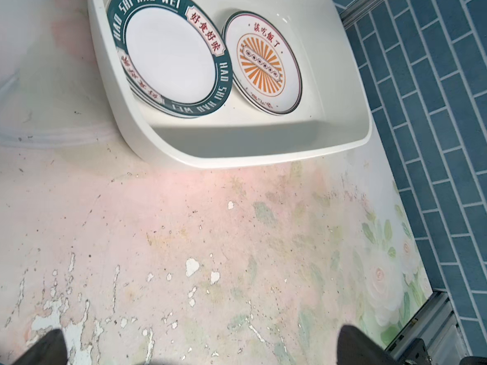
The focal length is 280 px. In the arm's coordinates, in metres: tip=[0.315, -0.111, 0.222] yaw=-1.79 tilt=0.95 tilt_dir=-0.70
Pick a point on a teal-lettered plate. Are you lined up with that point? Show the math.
Teal-lettered plate: pixel (174, 57)
Going straight down, the gripper lands at: (83, 298)
Error right in the image ~ 0.073 m
Error up in the image ~ 0.274 m
Image right, in the arm's axes = (cos(yaw), sin(yaw)) = (cos(-1.79), sin(-1.79)) = (-0.217, -0.976)
Image up, in the arm's axes = (-sin(yaw), cos(yaw)) = (0.976, -0.217)
Move = error right * image right + error up * image up = 0.073 * (-0.217, -0.976) + 0.274 * (0.976, -0.217) = (0.252, -0.131) m
Target = tip + move = (0.315, -0.111) + (0.252, -0.131) = (0.567, -0.242) m
Distance to move = sqrt(0.252**2 + (-0.131)**2) = 0.284 m
Lined up (within 0.02 m)? 0.284 >= 0.02, so no
